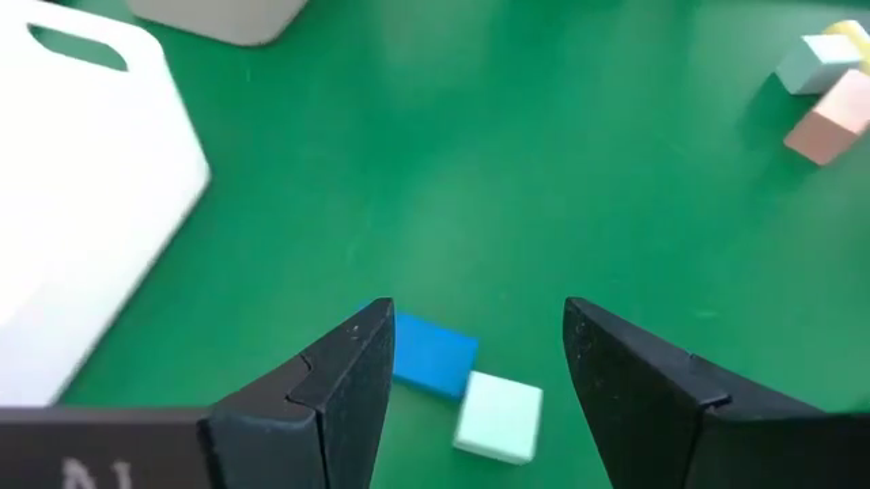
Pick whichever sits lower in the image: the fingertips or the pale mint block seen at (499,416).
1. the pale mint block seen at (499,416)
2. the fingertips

1.

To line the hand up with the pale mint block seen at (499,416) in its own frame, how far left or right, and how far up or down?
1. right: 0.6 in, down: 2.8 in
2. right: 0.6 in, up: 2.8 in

1.

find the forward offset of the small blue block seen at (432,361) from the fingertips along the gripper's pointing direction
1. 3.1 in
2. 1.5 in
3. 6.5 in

1.

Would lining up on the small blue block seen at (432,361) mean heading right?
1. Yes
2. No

2.

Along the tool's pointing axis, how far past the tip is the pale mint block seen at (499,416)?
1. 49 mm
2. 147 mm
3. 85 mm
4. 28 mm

1.

